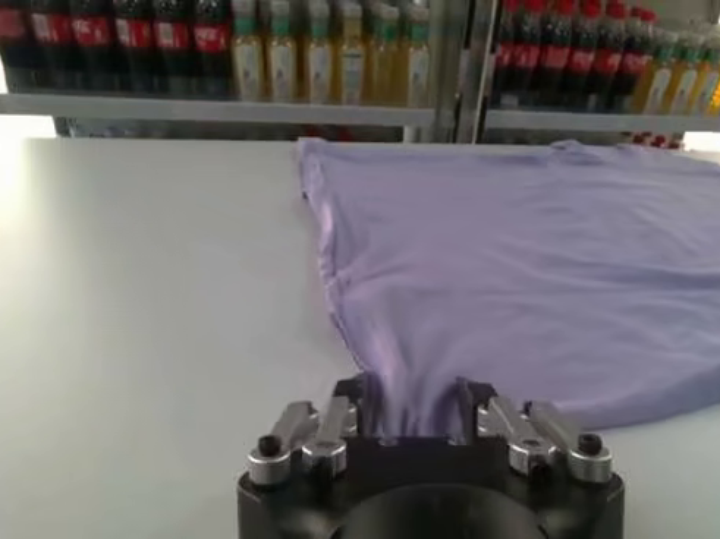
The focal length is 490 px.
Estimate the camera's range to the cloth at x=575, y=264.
The camera is 13.7 inches from the cloth at x=575, y=264.
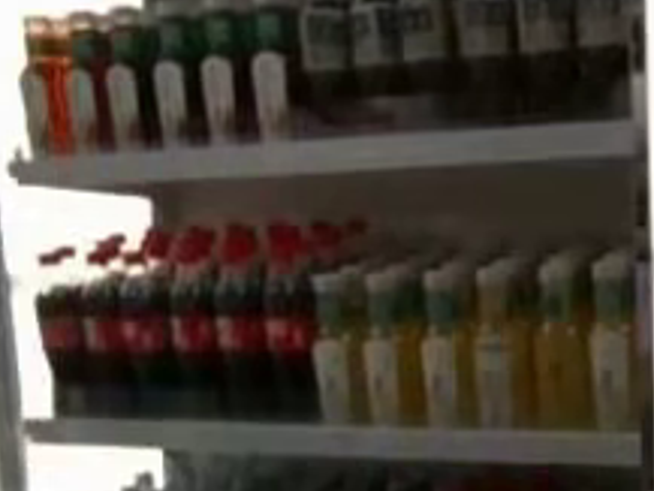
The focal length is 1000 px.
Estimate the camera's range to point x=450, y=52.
The camera is 49.4 inches from point x=450, y=52.
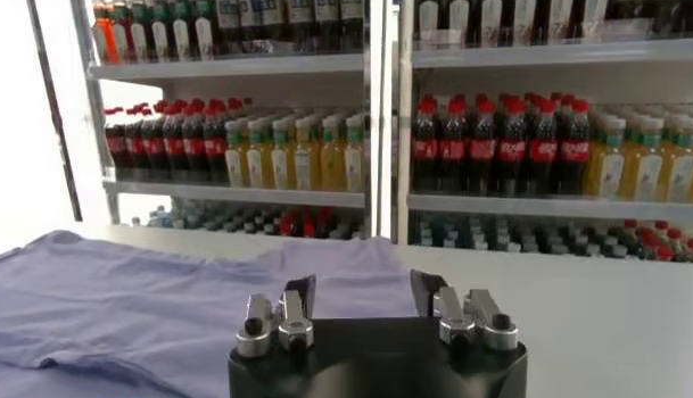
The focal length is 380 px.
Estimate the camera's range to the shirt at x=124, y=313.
The camera is 14.2 inches from the shirt at x=124, y=313.
